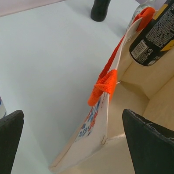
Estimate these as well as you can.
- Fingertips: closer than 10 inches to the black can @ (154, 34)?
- Yep
